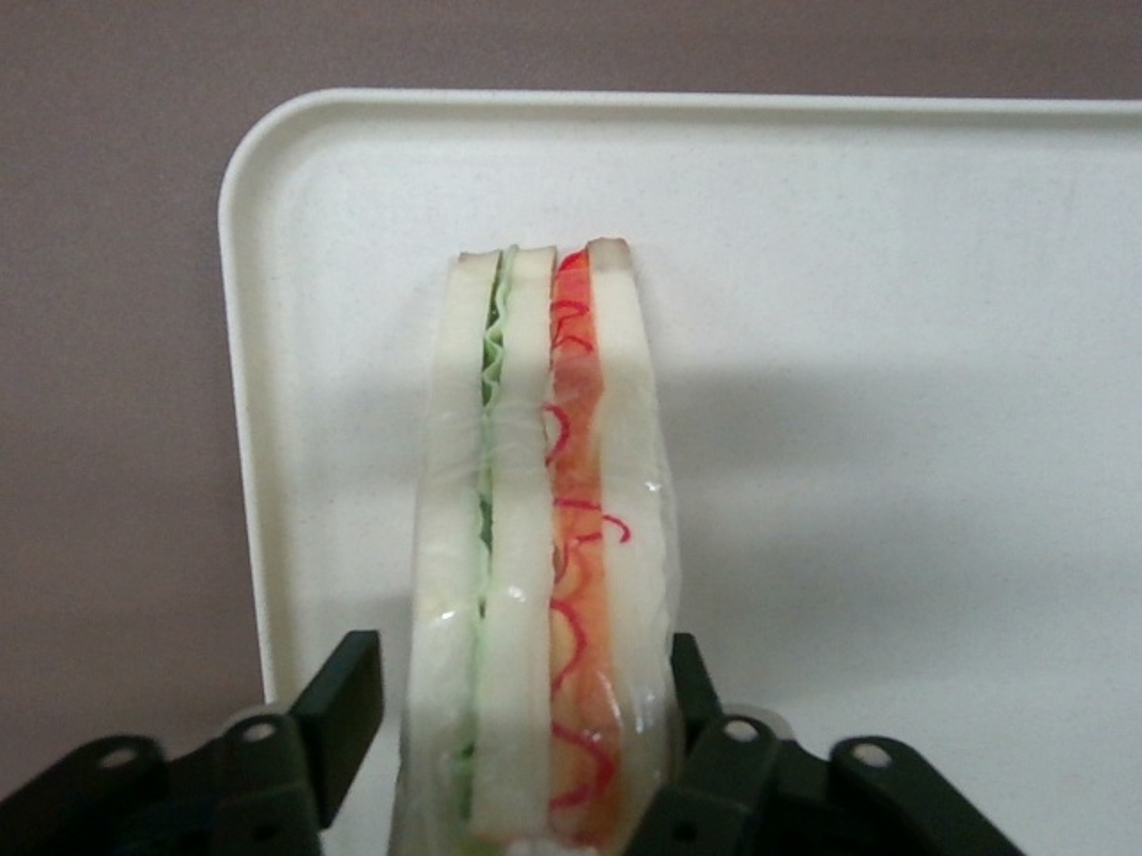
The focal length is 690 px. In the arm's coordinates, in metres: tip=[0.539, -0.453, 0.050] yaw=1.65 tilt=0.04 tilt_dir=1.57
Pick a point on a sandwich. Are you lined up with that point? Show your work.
Sandwich: pixel (536, 482)
Going straight down, the gripper lands at: (524, 658)
Gap right in the picture ≈ 0.004 m
Gap up in the picture ≈ 0.046 m
Picture right, in the arm's axes = (cos(yaw), sin(yaw)) = (cos(1.65), sin(1.65)) = (-0.079, 0.997)
Picture up, in the arm's axes = (-sin(yaw), cos(yaw)) = (-0.997, -0.079)
Move = gap right × picture right + gap up × picture up = 0.004 × (-0.079, 0.997) + 0.046 × (-0.997, -0.079) = (-0.046, 0.000) m
New position = tip + move = (0.539, -0.453) + (-0.046, 0.000) = (0.493, -0.453) m
Length of the move = √((-0.046)² + 0.000²) = 0.046 m
Lined up (within 0.02 m)? 0.046 ≥ 0.02, so no
